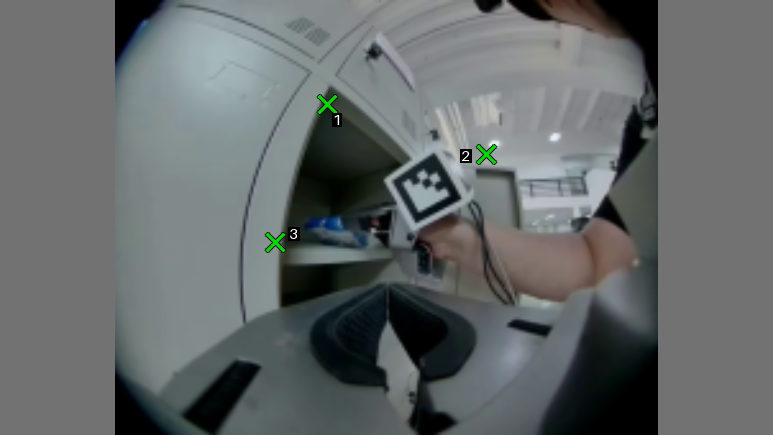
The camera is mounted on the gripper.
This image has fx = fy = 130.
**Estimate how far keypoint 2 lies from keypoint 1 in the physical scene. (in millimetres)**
About 7139 millimeters.

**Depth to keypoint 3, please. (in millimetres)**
About 90 millimeters.

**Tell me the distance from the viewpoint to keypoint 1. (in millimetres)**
About 147 millimeters.

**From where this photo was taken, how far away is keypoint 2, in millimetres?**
About 4946 millimeters.

